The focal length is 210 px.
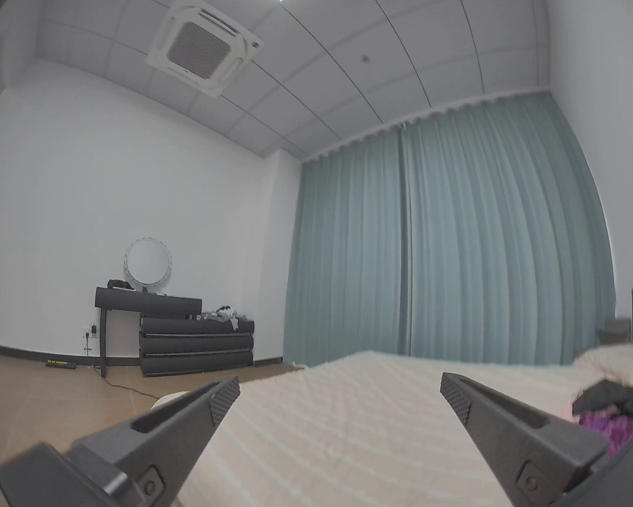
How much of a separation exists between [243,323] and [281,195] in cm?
172.7

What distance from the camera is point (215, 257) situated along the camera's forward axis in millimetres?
2519

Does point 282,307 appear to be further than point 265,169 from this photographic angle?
No

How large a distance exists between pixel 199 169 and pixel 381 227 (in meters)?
2.289

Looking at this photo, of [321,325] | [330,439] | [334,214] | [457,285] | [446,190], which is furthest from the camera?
[334,214]

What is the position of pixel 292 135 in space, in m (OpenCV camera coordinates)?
(-0.340, -1.589, 2.746)

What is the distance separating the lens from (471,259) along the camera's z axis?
4.773ft

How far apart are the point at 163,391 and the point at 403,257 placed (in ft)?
7.647

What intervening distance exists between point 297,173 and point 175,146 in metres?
1.700

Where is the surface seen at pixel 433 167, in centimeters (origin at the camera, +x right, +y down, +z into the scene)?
(112.3, -86.5, 186.4)

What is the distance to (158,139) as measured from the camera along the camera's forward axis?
2.093m

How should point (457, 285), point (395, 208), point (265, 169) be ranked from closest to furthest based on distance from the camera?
point (457, 285), point (395, 208), point (265, 169)

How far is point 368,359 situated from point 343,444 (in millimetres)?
1009

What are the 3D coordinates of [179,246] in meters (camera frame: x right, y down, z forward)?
(-1.532, -0.104, 2.217)

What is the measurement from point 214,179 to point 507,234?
318.2 cm

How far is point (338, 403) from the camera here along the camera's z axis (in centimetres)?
66.7

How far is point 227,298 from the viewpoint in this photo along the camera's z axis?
2555mm

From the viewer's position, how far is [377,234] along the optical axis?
2.100 meters

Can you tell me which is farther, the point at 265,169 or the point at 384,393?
the point at 265,169

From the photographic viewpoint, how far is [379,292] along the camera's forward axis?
1924mm

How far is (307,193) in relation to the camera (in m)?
3.009

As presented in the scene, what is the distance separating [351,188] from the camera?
8.178 feet

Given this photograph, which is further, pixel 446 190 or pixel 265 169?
pixel 265 169
